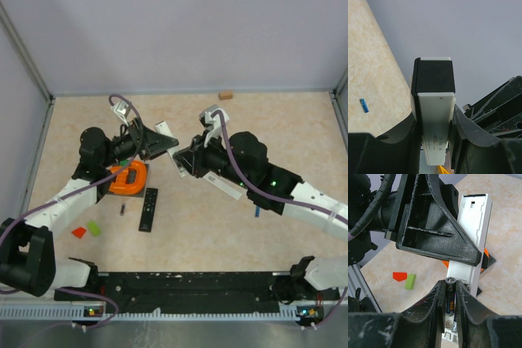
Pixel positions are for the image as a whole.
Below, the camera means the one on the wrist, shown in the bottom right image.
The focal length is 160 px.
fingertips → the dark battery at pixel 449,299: 15 millimeters
